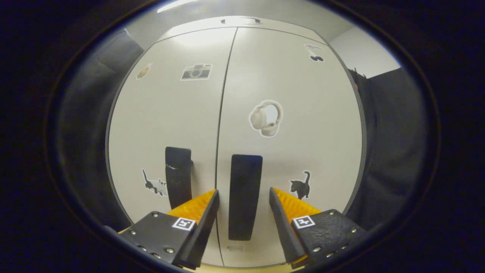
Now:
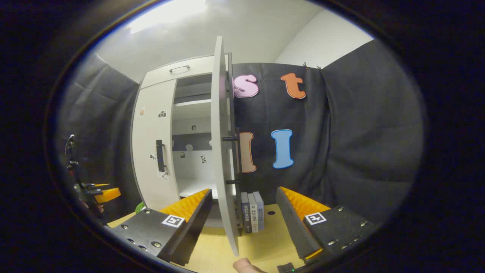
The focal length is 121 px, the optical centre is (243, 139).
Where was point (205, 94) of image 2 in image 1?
hidden
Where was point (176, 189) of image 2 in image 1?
hidden
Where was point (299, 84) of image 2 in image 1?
hidden
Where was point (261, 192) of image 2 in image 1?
hidden
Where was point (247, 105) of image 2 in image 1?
hidden
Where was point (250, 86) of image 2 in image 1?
hidden
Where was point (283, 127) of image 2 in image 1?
hidden
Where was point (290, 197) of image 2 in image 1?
on the gripper
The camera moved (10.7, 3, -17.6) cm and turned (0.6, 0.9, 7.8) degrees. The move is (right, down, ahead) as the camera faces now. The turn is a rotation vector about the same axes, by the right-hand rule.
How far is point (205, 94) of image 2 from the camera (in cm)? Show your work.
In image 1: hidden, so can't triangulate
Depth ≈ 63.8 cm
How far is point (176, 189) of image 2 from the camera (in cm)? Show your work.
In image 1: hidden, so can't triangulate
Depth ≈ 38.3 cm
